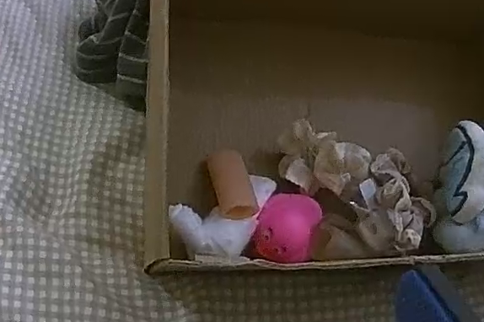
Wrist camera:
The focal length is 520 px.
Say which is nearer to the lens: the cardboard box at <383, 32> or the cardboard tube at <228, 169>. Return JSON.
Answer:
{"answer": "cardboard tube"}
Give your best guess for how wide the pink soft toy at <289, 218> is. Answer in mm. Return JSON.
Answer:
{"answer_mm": 35}
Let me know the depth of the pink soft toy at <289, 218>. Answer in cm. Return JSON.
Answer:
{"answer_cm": 28.9}
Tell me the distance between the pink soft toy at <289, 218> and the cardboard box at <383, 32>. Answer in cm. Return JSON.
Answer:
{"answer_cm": 17.9}
